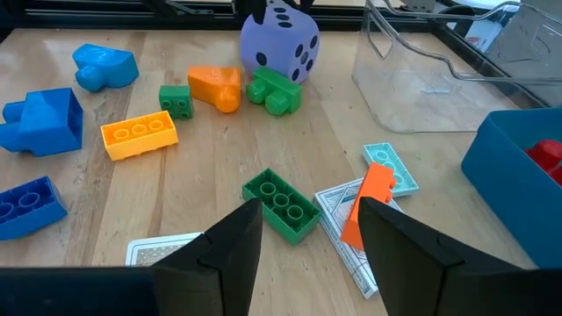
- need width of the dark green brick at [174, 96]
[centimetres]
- about 3.3 centimeters
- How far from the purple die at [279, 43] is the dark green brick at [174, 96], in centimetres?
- about 13.7 centimeters
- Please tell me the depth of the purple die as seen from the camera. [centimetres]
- about 33.6 centimeters
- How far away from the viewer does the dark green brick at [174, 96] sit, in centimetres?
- about 30.0 centimeters
